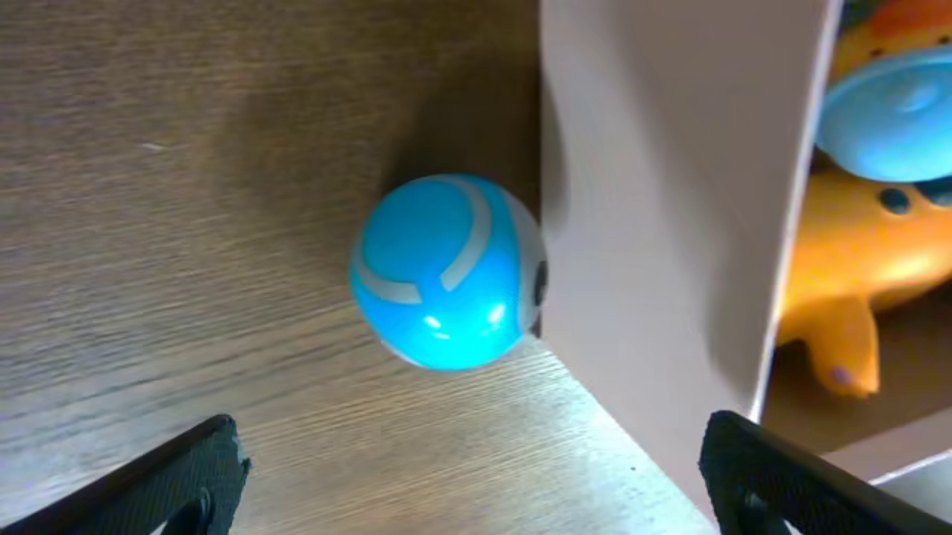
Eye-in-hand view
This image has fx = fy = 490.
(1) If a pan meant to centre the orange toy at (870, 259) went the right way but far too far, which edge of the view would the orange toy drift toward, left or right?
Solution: Left.
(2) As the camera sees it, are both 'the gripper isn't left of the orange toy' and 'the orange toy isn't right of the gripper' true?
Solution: No.
